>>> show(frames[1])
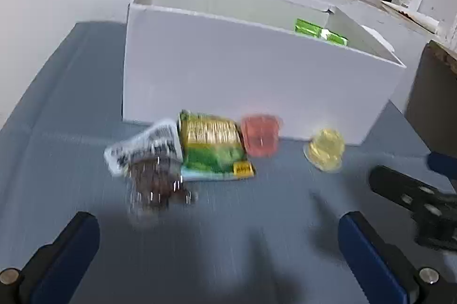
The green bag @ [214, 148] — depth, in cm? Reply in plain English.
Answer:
Roughly 25.2 centimeters.
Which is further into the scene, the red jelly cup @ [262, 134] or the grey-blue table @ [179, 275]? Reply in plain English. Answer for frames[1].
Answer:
The red jelly cup.
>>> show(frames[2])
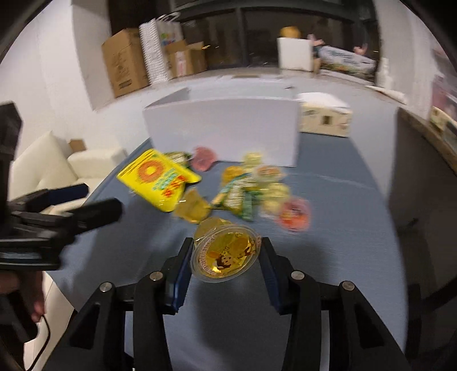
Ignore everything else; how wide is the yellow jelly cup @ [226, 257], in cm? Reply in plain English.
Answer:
Around 3.9 centimeters across.
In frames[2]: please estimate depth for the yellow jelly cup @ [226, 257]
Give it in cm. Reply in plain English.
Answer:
10.4 centimeters, roughly.
